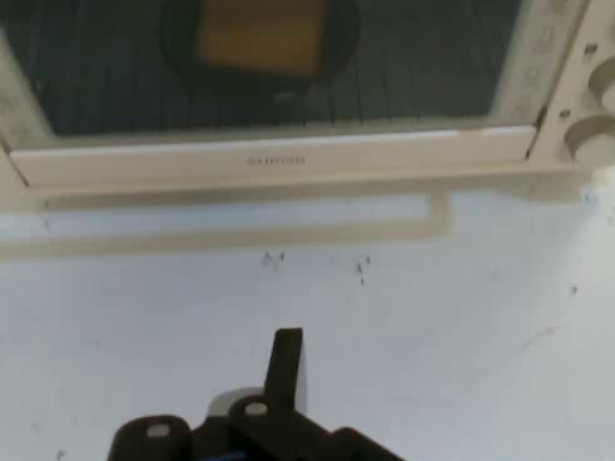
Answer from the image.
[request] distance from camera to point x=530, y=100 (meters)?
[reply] Depth: 0.534m.
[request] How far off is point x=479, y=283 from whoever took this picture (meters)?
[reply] It's about 0.595m away.
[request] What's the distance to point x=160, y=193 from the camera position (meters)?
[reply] Somewhere near 0.652m.
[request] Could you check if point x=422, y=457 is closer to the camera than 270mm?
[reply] no
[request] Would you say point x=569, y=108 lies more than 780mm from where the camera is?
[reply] no
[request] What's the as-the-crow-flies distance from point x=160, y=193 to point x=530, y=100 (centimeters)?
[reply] roughly 31.3cm
